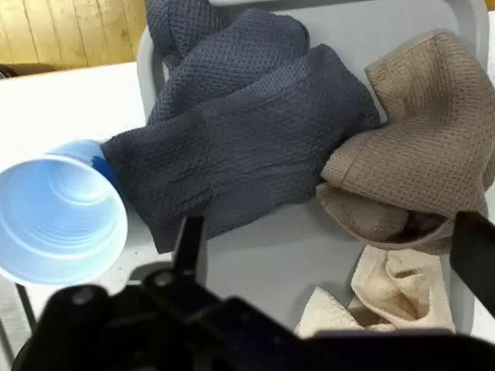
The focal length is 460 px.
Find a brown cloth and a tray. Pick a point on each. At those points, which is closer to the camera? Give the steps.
Brown cloth: pixel (407, 174), depth ≈ 34.2 cm
Tray: pixel (291, 253), depth ≈ 45.3 cm
Comparison: 34.2 < 45.3
Closer to the camera: brown cloth
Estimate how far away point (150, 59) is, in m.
0.367
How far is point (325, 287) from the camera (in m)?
0.471
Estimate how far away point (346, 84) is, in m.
0.379
